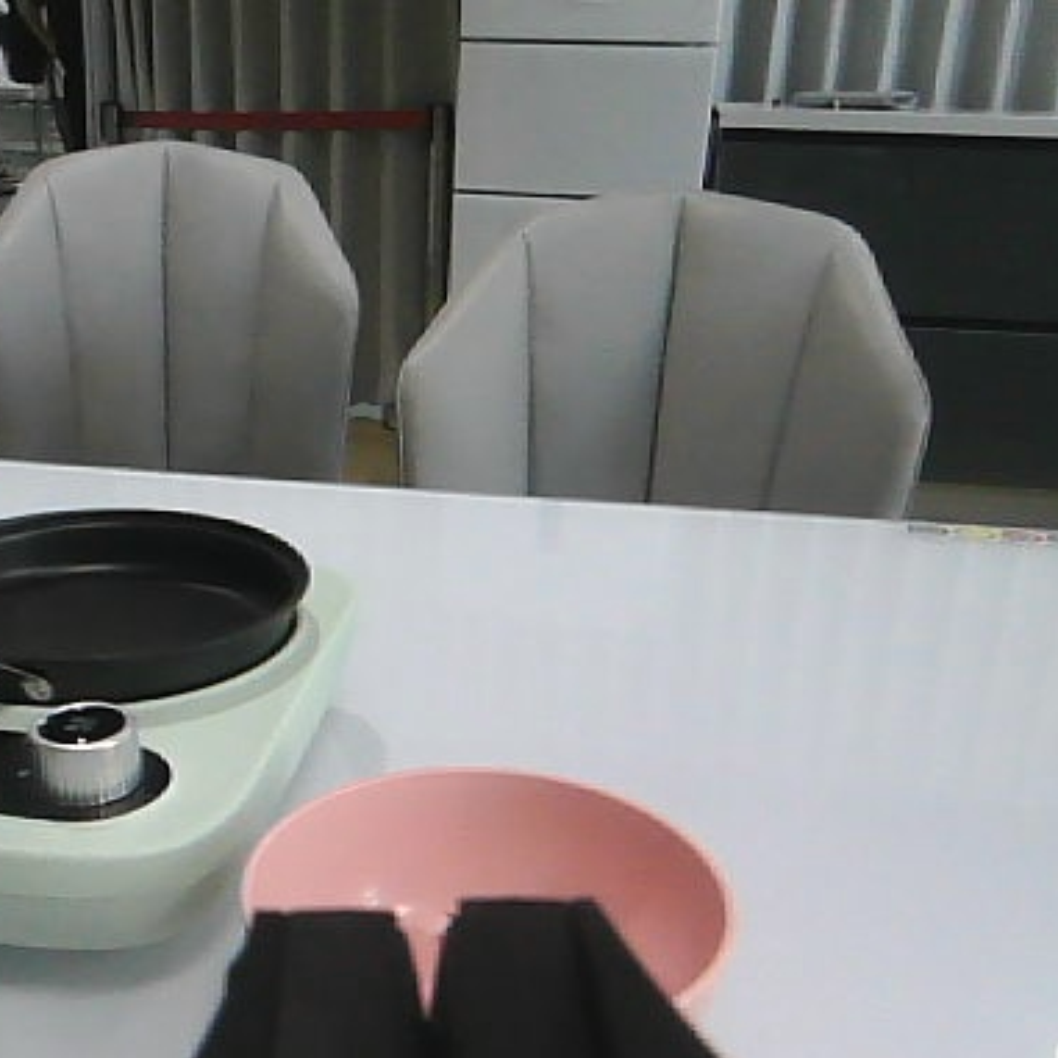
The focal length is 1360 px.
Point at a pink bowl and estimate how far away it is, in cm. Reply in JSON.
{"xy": [423, 840], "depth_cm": 42.4}
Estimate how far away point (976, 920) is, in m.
0.465
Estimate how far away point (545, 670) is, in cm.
65.1
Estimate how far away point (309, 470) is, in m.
1.772
